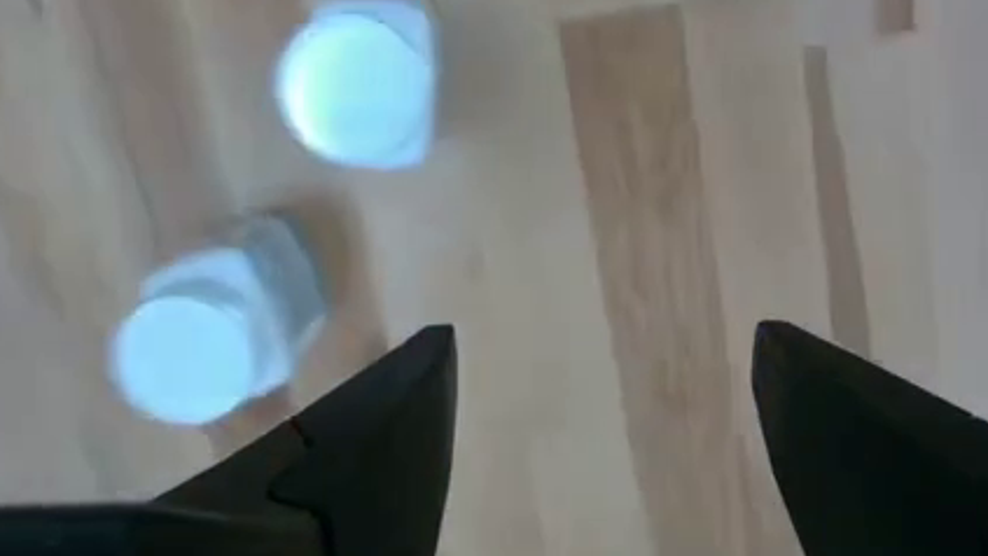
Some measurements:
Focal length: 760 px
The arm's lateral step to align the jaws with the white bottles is 2.2 inches left.
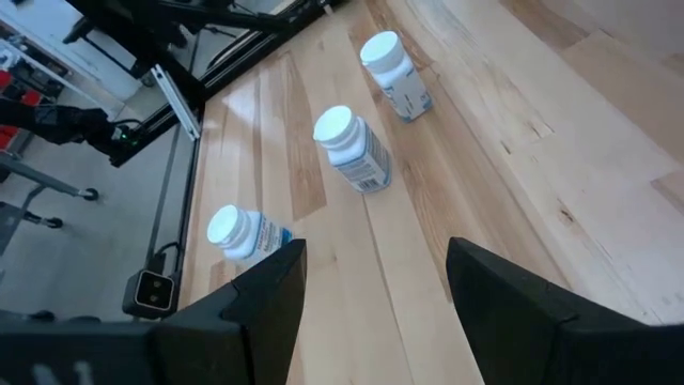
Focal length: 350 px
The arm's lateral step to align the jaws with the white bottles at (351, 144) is 0.2 inches left.
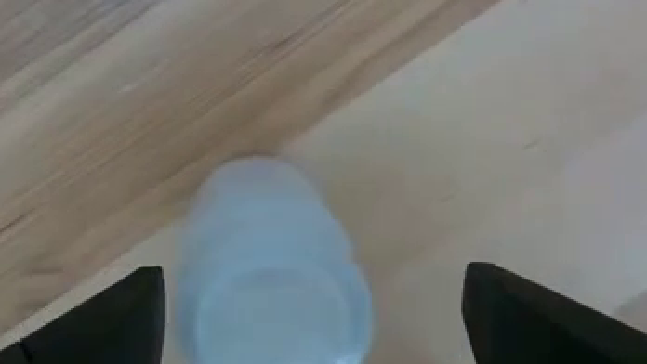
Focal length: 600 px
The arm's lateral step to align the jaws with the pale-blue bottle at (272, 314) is 0.3 inches left.
